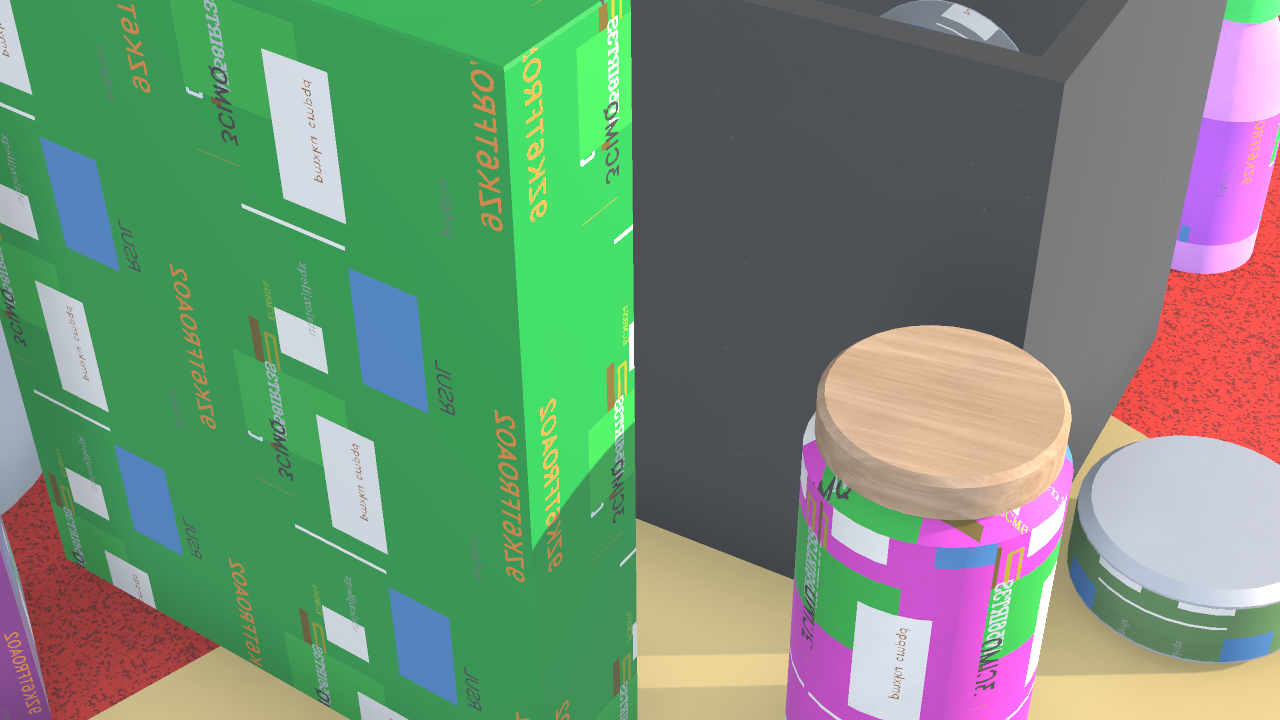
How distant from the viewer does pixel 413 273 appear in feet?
1.507

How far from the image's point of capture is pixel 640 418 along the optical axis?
648 millimetres

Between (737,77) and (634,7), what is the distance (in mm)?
38

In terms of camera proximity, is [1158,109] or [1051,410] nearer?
[1051,410]

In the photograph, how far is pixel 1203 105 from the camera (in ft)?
2.269

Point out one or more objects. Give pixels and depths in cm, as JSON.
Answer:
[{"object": "jar", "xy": [927, 529], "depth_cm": 47.7}]

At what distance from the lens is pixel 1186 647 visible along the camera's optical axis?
2.014 feet

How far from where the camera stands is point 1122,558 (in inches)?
24.17

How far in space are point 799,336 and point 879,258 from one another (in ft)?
0.151

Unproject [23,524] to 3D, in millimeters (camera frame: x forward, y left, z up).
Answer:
(679, 227, -61)

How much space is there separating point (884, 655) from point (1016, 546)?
0.051 meters

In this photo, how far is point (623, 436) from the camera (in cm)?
51.6

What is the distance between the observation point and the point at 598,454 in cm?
50.7

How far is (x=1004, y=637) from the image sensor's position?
503 mm

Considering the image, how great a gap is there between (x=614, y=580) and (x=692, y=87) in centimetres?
14.9

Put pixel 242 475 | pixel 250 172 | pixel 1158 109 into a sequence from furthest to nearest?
pixel 1158 109 > pixel 242 475 > pixel 250 172

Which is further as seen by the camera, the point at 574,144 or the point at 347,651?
the point at 347,651

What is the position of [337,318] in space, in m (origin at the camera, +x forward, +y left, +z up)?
(0.488, 0.080, 0.011)
